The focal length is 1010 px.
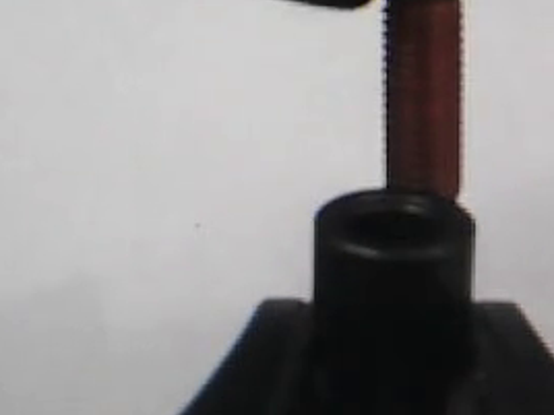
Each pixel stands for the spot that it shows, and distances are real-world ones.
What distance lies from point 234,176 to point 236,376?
1.329 ft

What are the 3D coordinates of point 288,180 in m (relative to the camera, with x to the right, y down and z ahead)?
(0.005, -0.013, 0.491)

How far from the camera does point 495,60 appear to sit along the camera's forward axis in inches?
19.26

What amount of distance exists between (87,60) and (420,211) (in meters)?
0.483

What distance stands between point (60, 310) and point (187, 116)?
11.3 centimetres

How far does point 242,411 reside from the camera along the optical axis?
3.63 inches

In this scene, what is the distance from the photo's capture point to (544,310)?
0.416 m

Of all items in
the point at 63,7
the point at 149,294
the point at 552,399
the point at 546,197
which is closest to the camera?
the point at 552,399

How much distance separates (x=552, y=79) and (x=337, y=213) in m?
0.387

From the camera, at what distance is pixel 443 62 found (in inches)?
4.29

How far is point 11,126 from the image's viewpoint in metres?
0.563

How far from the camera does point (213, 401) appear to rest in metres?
0.095

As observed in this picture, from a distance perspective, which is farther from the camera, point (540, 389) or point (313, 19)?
point (313, 19)

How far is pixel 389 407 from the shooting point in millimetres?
110

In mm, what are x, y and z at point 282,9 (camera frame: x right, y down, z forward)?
(2, -108, 550)

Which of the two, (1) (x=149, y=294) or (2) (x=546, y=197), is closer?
(2) (x=546, y=197)

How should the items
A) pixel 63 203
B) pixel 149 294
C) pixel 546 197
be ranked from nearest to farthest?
pixel 546 197 < pixel 149 294 < pixel 63 203

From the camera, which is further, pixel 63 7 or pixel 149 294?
pixel 63 7

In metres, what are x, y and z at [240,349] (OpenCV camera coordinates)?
(-0.003, 0.014, 0.104)

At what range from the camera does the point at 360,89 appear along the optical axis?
506 millimetres

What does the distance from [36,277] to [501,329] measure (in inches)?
16.60

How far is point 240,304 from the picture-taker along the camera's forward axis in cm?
46.4

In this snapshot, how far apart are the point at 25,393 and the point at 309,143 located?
168 millimetres
